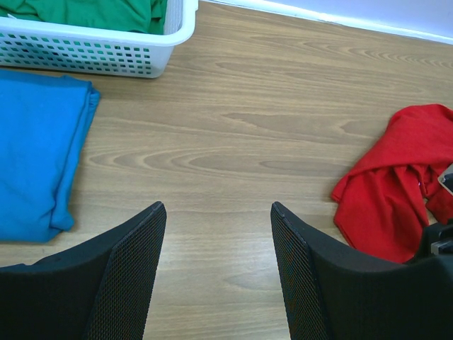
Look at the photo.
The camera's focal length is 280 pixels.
What's the horizontal offset of the white lattice basket near [30, 44] from the tool tip in this view?
left by 21 cm
By how much should the gripper move forward to bring its tips level with the red cloth near [381, 217]?
approx. 11 cm
For this image, determine the depth of the white lattice basket near [30, 44].
approx. 30 cm
distance left right from fingers to the red cloth near [381, 217]?
right by 21 cm
